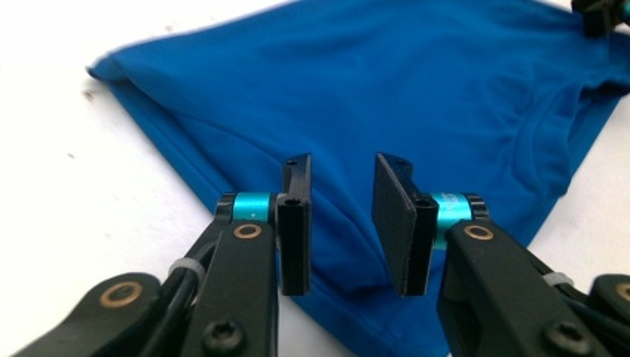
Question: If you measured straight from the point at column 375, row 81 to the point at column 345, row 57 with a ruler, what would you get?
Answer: About 2.7 centimetres.

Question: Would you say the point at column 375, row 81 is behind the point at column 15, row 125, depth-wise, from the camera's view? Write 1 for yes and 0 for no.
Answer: 1

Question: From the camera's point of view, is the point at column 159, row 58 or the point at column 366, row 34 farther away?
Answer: The point at column 366, row 34 is the more distant one.

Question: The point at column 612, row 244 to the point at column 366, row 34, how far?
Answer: About 18.8 centimetres, straight-line.

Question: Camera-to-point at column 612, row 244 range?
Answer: About 16.1 centimetres from the camera.

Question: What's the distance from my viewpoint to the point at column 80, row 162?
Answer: Estimated at 14.3 centimetres.

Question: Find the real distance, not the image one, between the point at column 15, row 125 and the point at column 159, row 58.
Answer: Around 7.4 centimetres.

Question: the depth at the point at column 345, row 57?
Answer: Estimated at 21.0 centimetres.

